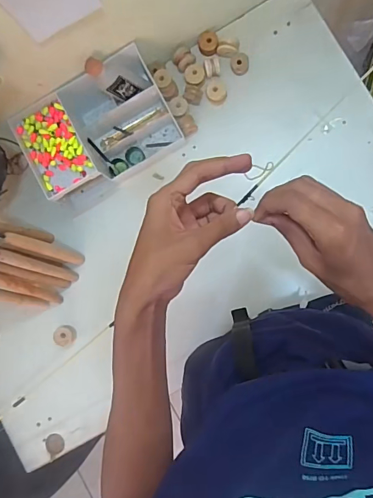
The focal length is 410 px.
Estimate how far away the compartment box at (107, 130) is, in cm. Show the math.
Edge pixels: (29, 164), (161, 92)
Real size ~ 24.6 cm
Apparent size = sqrt((161 - 29)**2 + (164 - 92)**2) = 150 px
Distance from the camera = focal length * real size / apparent size = 410 * 24.6 / 150 = 67.2 cm
